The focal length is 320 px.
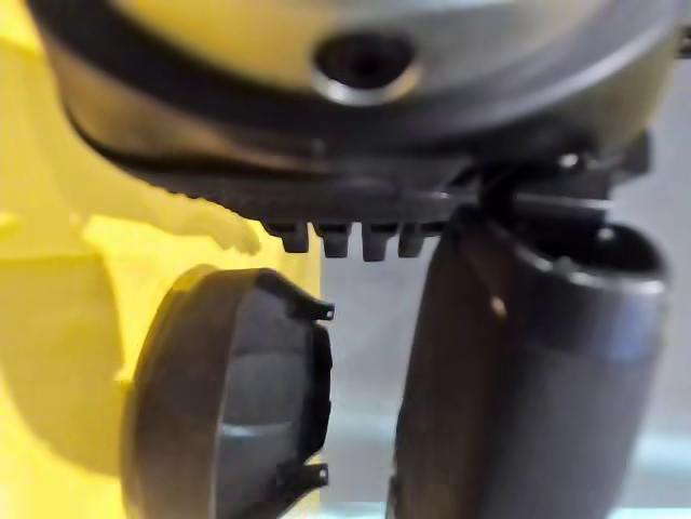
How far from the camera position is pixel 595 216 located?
0.052 metres

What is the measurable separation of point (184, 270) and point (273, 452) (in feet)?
0.379

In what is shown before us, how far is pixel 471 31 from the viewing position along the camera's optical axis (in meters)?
0.037

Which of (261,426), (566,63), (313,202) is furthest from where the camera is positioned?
(261,426)

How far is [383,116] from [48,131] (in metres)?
0.123

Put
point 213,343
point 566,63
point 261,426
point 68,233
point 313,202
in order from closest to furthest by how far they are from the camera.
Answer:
point 566,63
point 313,202
point 68,233
point 213,343
point 261,426

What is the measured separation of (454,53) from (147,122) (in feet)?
0.139

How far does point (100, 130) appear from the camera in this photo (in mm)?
50

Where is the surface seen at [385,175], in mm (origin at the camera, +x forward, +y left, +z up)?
(53, -4, 17)

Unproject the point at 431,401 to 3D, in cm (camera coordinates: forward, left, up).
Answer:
(6.3, -1.4, -2.4)

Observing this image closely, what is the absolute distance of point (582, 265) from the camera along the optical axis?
5.4cm

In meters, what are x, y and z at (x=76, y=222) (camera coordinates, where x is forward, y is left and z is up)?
(0.113, 0.100, 0.020)

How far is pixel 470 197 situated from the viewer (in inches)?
2.43

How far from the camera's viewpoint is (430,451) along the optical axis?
0.207 feet

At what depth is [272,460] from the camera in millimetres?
189

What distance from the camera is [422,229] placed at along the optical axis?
4.51 inches

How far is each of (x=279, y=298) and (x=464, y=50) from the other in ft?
0.513

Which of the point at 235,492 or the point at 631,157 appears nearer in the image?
the point at 631,157

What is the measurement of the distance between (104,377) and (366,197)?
128mm

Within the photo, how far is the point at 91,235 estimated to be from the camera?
119mm

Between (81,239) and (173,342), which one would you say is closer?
(81,239)

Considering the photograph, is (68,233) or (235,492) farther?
(235,492)
